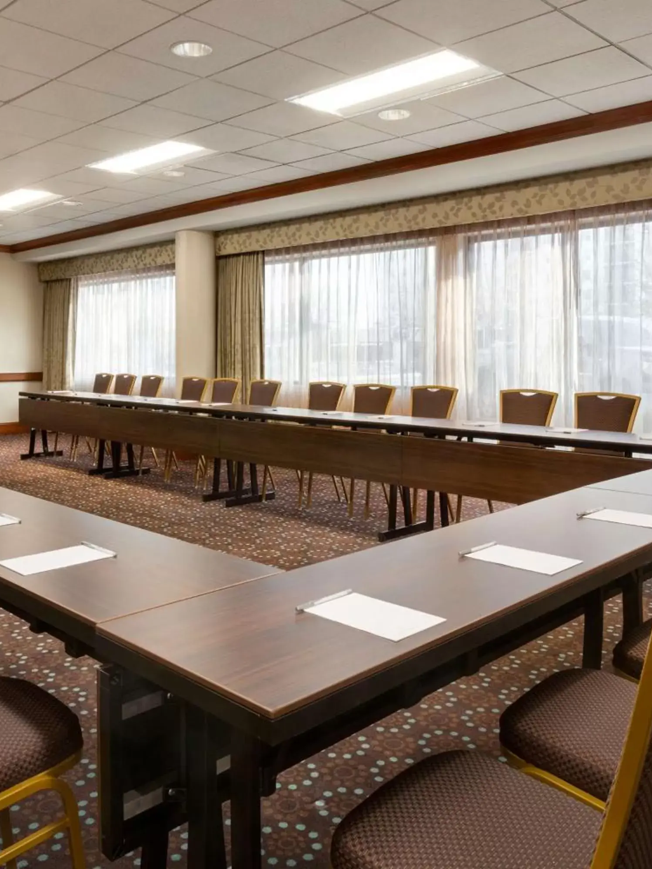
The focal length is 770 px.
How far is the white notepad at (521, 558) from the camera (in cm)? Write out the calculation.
Opposite edges: (461, 555), (581, 562)
Real span ≈ 27.0 cm
Span in the image = sqrt((581 - 461)^2 + (562 - 555)^2) = 120 px
Distance = focal length * real span / span in the image = 770 * 27.0 / 120 = 173.2 cm
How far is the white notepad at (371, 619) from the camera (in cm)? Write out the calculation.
Opposite edges: (297, 608), (444, 620)
Real span ≈ 26.0 cm
Span in the image = sqrt((444 - 297)^2 + (620 - 608)^2) = 147 px
Distance = focal length * real span / span in the image = 770 * 26.0 / 147 = 136.2 cm
